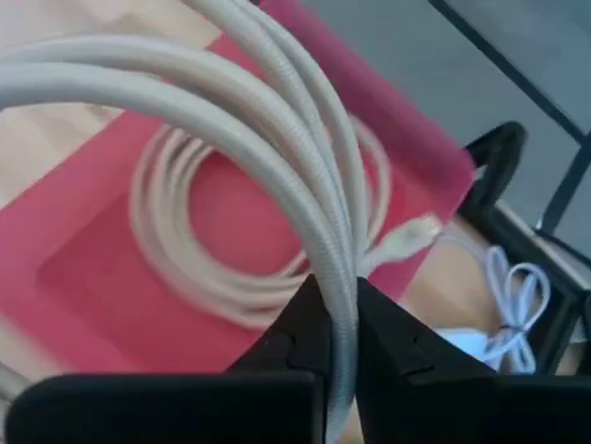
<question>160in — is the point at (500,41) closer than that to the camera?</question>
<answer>yes</answer>
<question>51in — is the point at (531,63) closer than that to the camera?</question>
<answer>no</answer>
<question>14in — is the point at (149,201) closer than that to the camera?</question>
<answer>yes</answer>
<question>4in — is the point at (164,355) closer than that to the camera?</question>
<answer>no</answer>
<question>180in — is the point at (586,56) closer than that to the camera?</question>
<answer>yes</answer>
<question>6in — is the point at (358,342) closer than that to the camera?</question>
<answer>yes</answer>
